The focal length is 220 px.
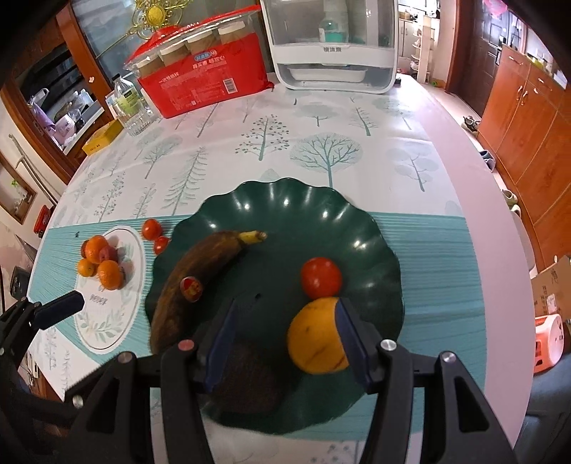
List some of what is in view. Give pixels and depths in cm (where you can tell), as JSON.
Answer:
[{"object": "brown banana", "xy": [172, 297], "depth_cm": 16.8}, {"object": "white appliance", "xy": [335, 46]}, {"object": "white plate", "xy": [136, 271], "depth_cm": 23.7}, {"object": "yellow-orange fruit", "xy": [314, 339], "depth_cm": 12.7}, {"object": "red tomato", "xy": [321, 277], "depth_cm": 16.8}, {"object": "dark green scalloped plate", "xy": [286, 203], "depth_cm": 22.3}]

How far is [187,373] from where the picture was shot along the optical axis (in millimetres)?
61

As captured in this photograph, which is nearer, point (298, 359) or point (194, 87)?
point (298, 359)

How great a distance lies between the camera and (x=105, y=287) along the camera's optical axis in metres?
0.207

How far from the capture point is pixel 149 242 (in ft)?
0.833

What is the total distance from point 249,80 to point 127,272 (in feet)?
1.447

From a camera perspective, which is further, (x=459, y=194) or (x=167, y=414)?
(x=459, y=194)

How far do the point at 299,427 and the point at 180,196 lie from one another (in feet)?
1.008

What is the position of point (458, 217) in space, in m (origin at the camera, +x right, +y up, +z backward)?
(0.209, 0.033, -0.202)

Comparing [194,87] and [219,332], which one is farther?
[194,87]

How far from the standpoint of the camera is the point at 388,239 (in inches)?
8.11

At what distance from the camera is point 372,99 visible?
33.6 cm

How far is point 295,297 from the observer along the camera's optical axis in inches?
7.32

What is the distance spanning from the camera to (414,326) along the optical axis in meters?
0.163

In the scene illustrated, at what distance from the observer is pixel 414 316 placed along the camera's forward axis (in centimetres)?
16.8

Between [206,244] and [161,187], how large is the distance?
0.628ft

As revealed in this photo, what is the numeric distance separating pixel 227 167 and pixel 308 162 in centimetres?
11.5

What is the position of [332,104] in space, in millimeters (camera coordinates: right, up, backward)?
(86, 262, -337)
